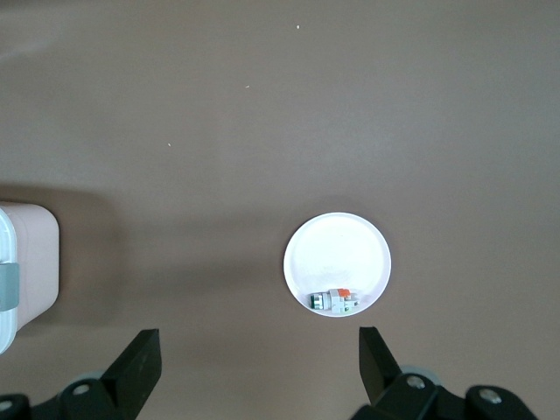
Operator: Which way is the pink plate at (337, 246) from the fingertips, left or right, and how far?
A: 11cm to the right B: 11cm to the left
Robot: A
Operator: How far should the end effector advance along its axis to be level with the pink plate at (337, 246)?
A: 175cm B: 86cm C: 21cm D: 43cm
Robot: D
